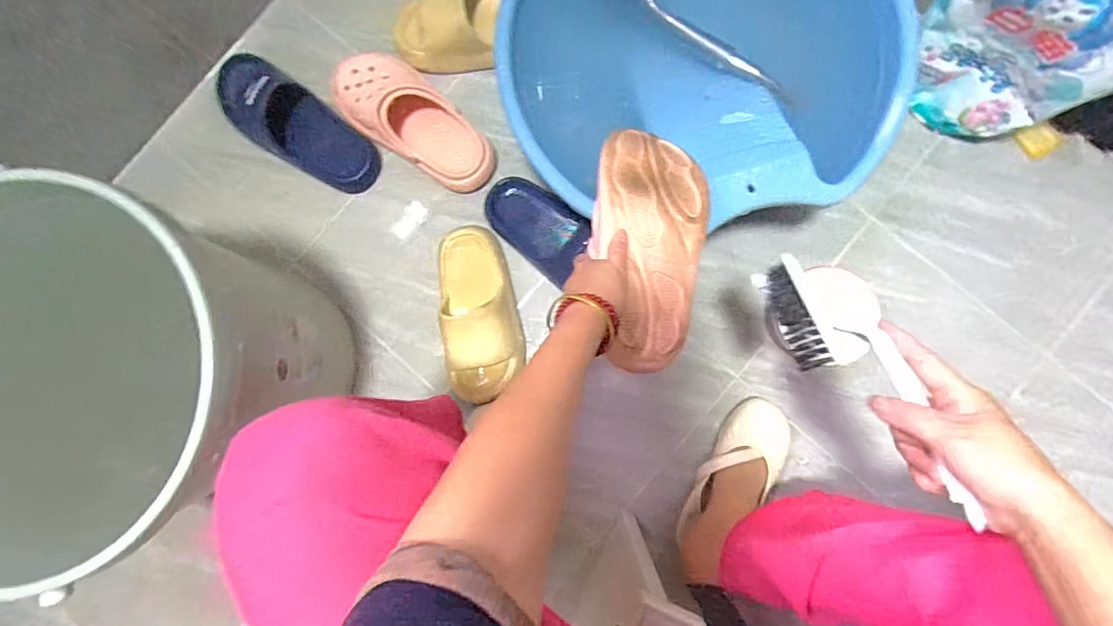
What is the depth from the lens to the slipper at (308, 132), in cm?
73.7
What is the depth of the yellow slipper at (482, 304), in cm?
68.9
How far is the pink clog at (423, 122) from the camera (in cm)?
71.6
